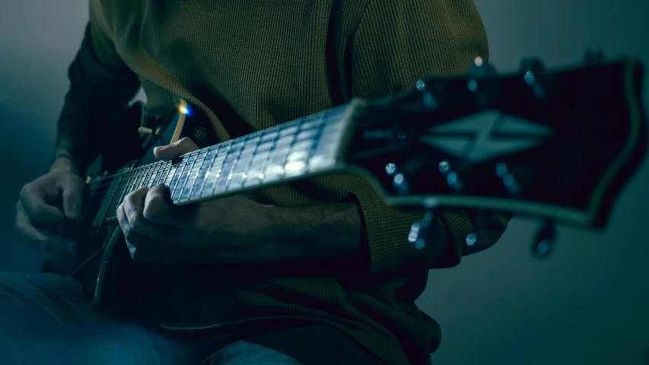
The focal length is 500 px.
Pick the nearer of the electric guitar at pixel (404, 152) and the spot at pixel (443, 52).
electric guitar at pixel (404, 152)
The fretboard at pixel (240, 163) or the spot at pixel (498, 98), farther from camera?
fretboard at pixel (240, 163)
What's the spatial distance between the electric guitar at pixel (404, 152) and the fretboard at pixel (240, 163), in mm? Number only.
179
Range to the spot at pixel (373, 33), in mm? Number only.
632
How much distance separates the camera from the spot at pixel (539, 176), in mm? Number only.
350
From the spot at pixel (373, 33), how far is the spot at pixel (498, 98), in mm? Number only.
298
